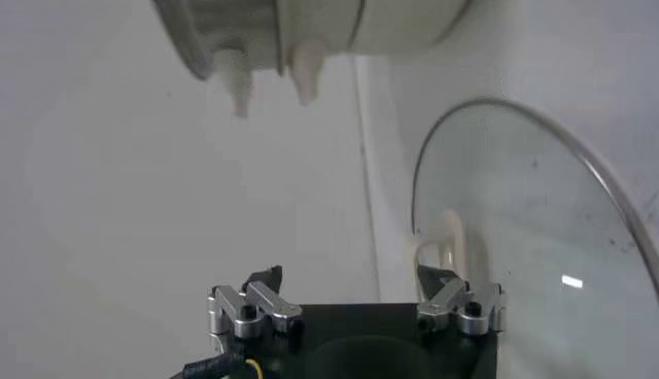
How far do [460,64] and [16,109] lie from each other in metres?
0.641

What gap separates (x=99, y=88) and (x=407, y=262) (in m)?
0.547

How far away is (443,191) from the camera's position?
343mm

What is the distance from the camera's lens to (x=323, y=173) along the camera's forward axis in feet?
2.004

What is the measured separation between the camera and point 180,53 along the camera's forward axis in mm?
237

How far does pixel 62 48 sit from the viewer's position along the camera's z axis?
1.699 ft

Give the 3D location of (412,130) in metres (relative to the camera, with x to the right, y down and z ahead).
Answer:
(0.094, -0.073, 0.397)

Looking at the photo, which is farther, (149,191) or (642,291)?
(149,191)

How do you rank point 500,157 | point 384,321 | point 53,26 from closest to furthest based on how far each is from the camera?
point 384,321, point 500,157, point 53,26

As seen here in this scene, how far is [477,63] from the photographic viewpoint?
261 mm

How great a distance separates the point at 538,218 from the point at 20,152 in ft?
2.300

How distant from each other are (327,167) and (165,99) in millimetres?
293

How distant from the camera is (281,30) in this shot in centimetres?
22.7

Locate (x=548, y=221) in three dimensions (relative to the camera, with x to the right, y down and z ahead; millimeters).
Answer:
(138, 19, 214)

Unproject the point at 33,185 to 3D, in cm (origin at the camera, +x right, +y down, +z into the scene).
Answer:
(-47.8, -1.1, 53.4)

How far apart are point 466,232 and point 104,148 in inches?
21.94

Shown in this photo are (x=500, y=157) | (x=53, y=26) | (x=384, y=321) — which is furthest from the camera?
(x=53, y=26)

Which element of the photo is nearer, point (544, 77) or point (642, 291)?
point (642, 291)

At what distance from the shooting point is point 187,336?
0.599 metres

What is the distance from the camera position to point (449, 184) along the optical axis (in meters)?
0.330

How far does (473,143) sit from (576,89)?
0.332 ft

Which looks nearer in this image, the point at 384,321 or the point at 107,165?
the point at 384,321

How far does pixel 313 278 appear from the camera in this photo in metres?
0.628
